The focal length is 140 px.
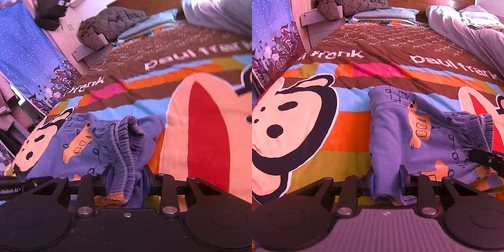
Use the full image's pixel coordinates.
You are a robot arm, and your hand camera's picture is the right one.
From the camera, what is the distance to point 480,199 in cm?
5.5

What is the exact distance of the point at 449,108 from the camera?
29.5cm

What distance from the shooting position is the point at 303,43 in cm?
110.2

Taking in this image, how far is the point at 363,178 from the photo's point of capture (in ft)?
0.325

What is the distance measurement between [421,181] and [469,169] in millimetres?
124

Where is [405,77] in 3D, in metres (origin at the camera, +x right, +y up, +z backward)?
(0.073, 0.132, -0.371)

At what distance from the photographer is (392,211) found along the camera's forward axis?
0.058 metres

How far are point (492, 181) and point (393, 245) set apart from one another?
7.83 inches

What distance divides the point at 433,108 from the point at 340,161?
160 millimetres

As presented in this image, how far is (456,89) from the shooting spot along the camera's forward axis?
349 millimetres

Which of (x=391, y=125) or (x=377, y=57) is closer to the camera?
(x=391, y=125)

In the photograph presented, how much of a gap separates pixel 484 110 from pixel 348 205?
0.380 m

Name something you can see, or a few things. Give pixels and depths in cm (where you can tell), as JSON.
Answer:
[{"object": "pillow", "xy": [386, 14], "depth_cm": 108.0}, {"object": "cartoon-monkey bedspread", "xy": [350, 124], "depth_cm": 25.5}, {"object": "grey duvet", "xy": [492, 44], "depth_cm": 42.8}, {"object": "waistband", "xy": [480, 127], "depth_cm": 17.7}, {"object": "blue printed curtain", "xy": [265, 44]}]

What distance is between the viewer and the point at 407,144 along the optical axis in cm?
17.4

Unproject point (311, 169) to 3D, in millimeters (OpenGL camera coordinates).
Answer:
(-99, -62, -189)

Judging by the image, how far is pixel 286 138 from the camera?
0.723 ft

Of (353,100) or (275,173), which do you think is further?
(353,100)

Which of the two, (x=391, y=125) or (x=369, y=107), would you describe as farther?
(x=369, y=107)
